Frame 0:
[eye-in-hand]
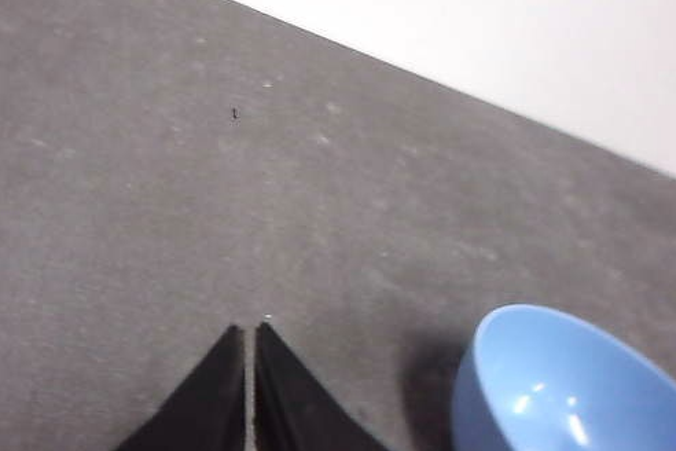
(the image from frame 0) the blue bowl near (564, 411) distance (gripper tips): 255 millimetres.
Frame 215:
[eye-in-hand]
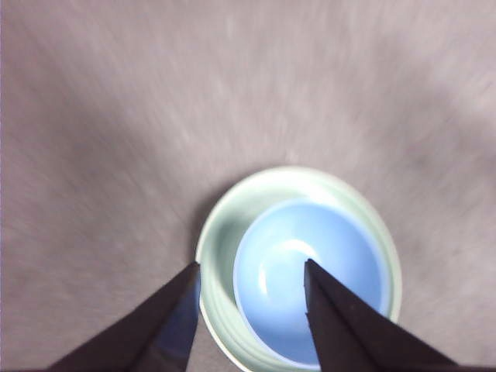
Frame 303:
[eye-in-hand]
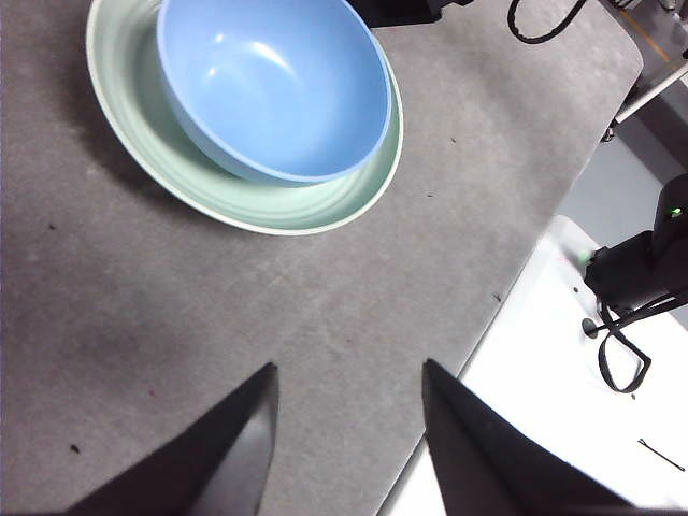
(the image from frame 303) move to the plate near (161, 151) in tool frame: Left 124 millimetres, up 25 millimetres, forward 215 millimetres.
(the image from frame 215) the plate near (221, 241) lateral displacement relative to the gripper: Left 32 millimetres.
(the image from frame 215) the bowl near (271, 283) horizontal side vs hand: Right.
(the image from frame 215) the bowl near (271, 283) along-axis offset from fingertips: 178 millimetres.
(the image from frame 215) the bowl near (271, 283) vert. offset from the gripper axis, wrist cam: Down 134 millimetres.
